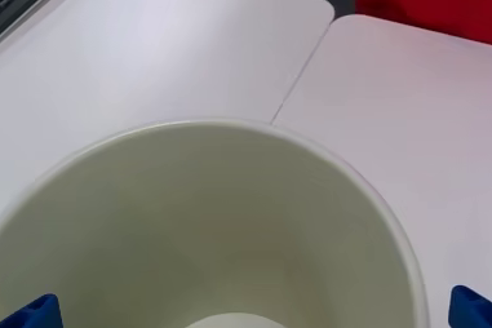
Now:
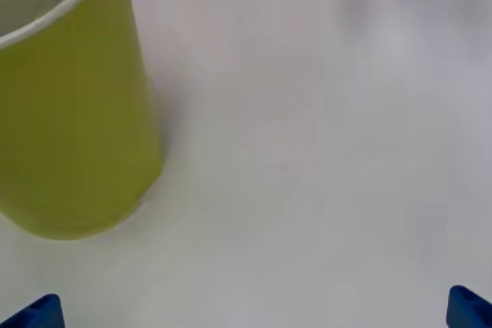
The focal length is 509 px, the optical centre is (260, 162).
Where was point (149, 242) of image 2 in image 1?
out of view
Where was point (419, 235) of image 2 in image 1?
out of view
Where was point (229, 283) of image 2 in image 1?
out of view
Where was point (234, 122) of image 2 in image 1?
out of view
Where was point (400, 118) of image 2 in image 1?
out of view
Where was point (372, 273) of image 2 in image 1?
out of view
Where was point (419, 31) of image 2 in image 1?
out of view
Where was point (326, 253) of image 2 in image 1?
out of view
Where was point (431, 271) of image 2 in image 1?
out of view
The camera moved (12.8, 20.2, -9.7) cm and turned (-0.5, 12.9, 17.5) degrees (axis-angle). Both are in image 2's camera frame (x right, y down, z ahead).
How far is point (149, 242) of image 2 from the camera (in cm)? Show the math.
In image 1: out of view, so can't triangulate
Depth: about 43.6 cm
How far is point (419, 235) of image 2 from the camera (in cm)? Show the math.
In image 1: out of view, so can't triangulate
Depth: about 42.3 cm
